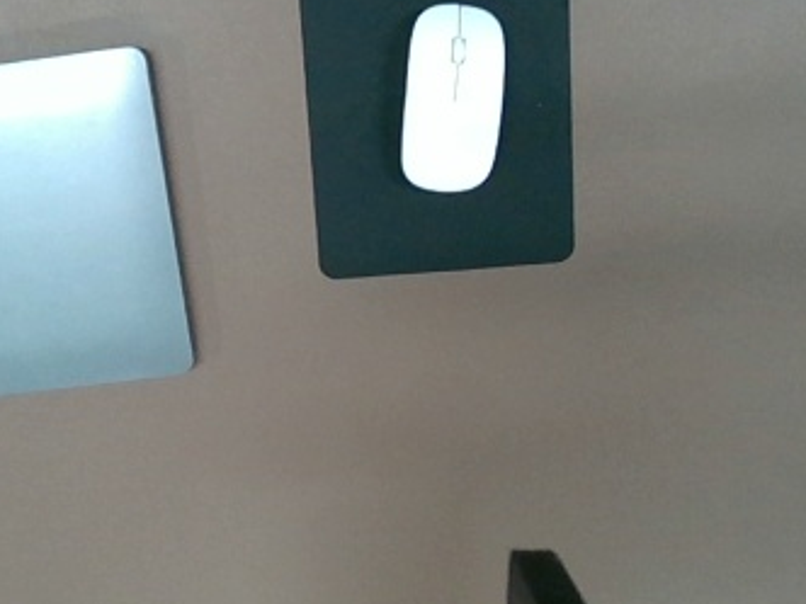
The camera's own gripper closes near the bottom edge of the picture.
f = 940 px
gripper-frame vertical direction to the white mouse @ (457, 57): up
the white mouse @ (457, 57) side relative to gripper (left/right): right
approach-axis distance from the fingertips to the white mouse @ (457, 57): 40.7 cm
